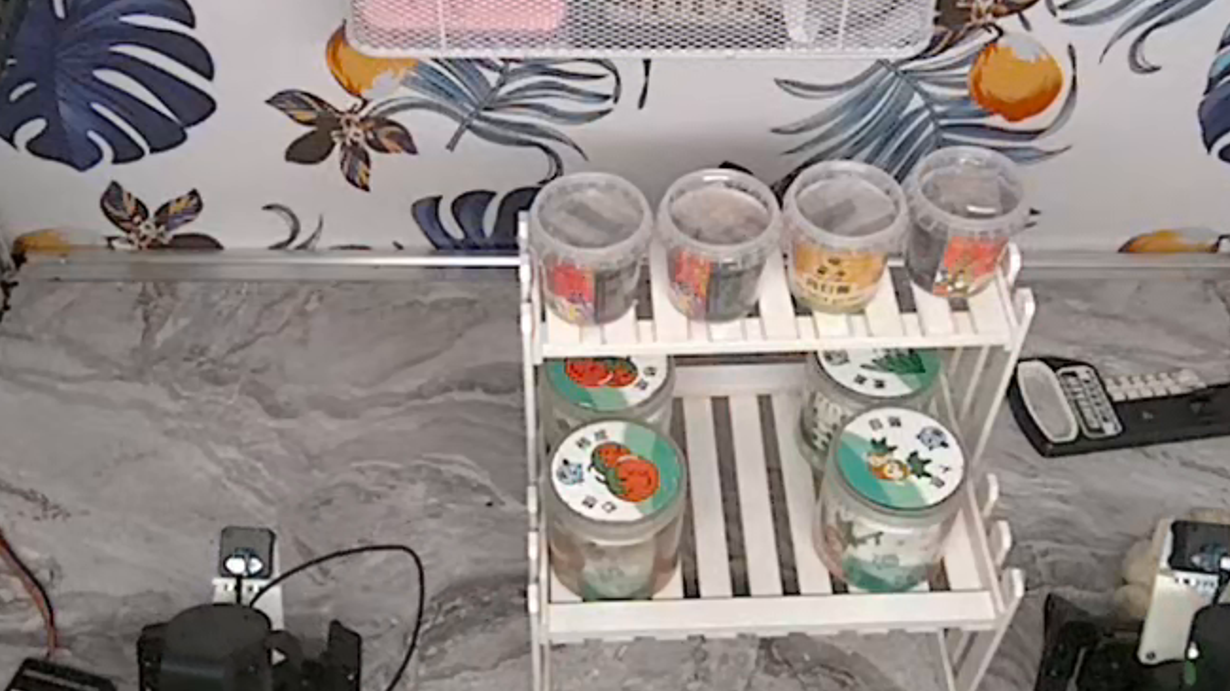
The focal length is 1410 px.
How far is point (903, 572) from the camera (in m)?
0.87
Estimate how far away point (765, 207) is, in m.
0.80
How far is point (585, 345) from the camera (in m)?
0.82
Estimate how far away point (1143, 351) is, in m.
1.19
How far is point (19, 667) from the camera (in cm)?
97.7
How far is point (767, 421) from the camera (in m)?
0.97
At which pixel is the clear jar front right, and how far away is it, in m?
(846, 222), 0.795 m
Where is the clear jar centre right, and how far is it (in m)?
(969, 209), 0.798 m
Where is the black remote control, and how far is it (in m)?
(1056, 404), 1.140 m
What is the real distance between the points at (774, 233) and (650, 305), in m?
0.09
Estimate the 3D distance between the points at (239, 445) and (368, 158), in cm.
27.4
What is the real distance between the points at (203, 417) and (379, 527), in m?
0.19
